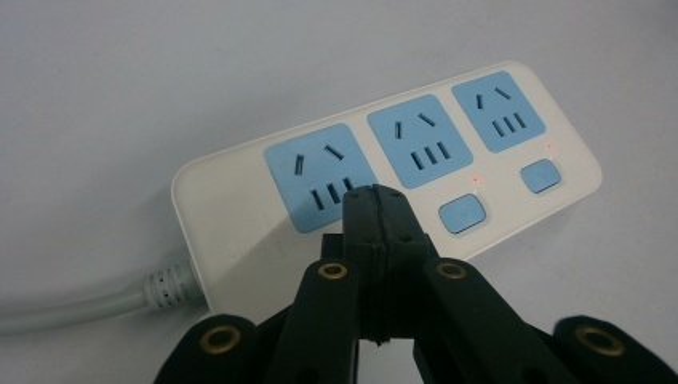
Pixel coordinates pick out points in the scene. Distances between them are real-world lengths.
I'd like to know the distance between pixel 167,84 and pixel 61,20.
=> The straight-line distance between pixel 167,84 and pixel 61,20 is 6.0cm.
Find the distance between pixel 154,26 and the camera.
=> Pixel 154,26 lies at roughly 17.1cm from the camera.
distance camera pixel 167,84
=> Pixel 167,84 lies at roughly 16.2cm from the camera.
